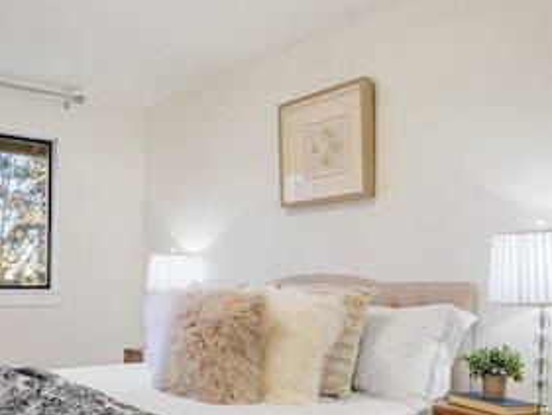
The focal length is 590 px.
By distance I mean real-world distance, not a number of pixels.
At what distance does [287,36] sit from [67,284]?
6.90 ft

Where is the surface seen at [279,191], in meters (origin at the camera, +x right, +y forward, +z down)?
(0.00, 3.38, -0.07)

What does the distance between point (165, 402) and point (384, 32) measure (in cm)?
199

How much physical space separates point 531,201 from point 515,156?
0.19 metres

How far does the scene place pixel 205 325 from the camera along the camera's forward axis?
7.29 feet

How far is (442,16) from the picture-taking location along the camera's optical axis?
2863 mm

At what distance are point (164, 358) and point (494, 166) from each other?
1.53 meters

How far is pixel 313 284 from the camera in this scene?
10.0ft

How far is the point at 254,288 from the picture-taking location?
252 cm

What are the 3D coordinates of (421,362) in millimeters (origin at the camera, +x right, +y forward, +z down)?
(544, 2373, 606)

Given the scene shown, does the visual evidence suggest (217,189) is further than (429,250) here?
Yes

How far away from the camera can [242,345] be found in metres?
2.20

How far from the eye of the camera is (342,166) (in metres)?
3.07

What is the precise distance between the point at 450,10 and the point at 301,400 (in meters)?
1.77

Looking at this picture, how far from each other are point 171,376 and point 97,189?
226cm

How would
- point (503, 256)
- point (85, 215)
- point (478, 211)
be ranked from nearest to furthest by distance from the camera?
1. point (503, 256)
2. point (478, 211)
3. point (85, 215)

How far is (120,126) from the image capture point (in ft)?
14.2

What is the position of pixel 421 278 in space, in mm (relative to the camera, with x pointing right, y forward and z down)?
(618, 2773, 327)

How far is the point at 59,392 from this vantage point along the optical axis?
193cm

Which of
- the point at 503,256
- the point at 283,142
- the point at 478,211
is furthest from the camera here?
the point at 283,142

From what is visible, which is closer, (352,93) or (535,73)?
(535,73)

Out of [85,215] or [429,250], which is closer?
[429,250]

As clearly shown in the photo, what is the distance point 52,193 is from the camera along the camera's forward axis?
154 inches
